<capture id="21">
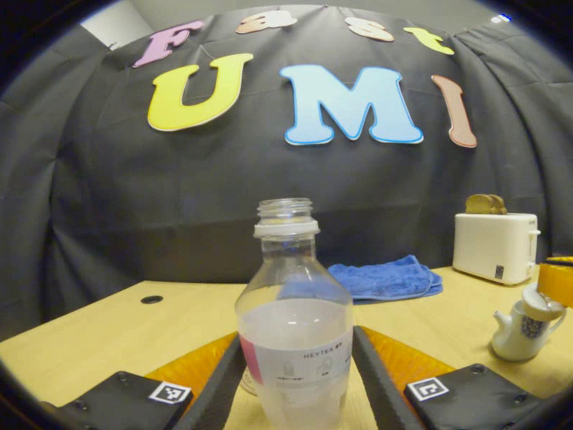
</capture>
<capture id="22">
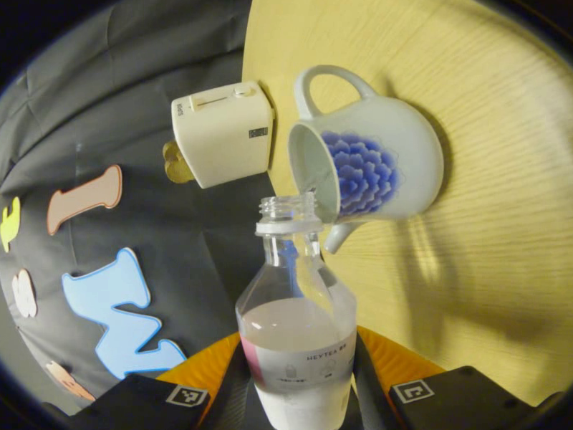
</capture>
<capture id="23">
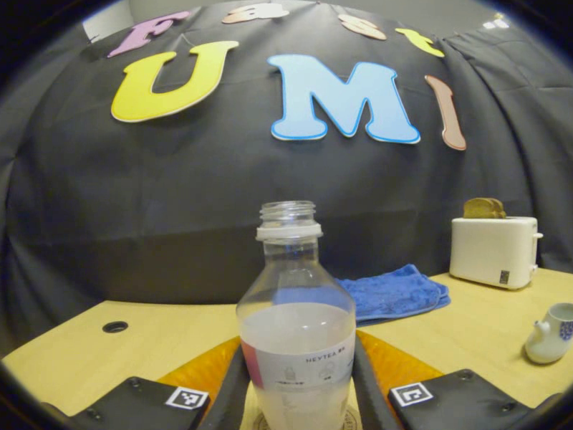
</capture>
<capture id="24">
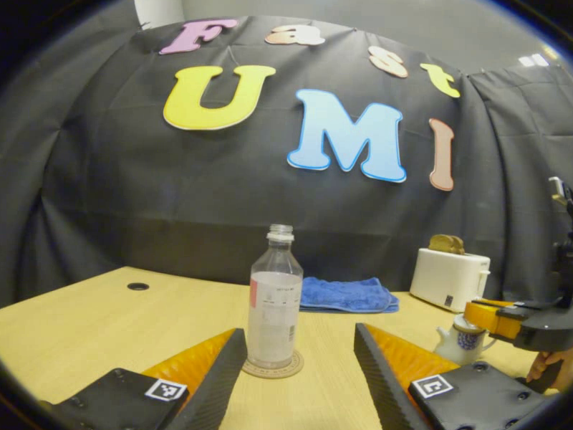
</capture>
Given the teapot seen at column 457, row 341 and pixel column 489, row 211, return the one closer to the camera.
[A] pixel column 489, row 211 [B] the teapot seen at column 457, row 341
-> [B] the teapot seen at column 457, row 341
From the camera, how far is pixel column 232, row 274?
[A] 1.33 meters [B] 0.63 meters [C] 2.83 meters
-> [B] 0.63 meters
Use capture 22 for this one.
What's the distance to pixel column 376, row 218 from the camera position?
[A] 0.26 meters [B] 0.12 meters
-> [B] 0.12 meters
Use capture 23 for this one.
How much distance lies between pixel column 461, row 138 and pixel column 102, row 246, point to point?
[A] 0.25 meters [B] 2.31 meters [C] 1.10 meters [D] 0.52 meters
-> [C] 1.10 meters
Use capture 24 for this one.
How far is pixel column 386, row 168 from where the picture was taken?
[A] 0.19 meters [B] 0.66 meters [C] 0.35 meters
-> [B] 0.66 meters
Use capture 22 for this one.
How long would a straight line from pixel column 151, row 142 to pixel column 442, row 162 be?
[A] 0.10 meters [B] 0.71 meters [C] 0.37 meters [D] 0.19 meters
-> [B] 0.71 meters
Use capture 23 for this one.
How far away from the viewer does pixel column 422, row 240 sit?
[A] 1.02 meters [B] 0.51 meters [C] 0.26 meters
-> [B] 0.51 meters
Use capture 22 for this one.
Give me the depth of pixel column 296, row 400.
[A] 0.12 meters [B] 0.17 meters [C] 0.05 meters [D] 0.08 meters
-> [D] 0.08 meters
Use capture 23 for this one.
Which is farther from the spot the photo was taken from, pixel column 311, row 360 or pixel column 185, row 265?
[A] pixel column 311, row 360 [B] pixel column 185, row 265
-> [B] pixel column 185, row 265
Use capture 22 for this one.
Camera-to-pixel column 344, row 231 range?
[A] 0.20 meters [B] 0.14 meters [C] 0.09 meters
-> [B] 0.14 meters
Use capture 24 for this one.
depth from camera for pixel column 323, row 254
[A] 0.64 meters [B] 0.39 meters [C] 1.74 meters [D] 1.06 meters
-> [A] 0.64 meters
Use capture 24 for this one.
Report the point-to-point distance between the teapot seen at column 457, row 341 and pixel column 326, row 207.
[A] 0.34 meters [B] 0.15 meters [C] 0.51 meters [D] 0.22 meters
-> [C] 0.51 meters
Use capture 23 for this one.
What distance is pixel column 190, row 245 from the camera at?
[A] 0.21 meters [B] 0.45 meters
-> [B] 0.45 meters
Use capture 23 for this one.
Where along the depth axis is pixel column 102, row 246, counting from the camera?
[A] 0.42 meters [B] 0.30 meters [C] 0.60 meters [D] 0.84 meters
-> [A] 0.42 meters
